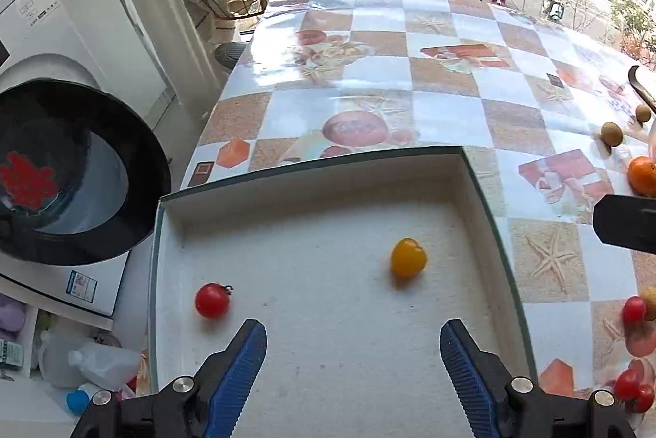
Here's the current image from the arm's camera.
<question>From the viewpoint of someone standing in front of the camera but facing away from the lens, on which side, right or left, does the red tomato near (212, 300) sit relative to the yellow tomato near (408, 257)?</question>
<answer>left</answer>
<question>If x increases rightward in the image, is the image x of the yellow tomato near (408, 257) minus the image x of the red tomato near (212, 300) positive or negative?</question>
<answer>positive</answer>
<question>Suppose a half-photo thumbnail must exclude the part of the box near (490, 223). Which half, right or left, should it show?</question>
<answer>left</answer>
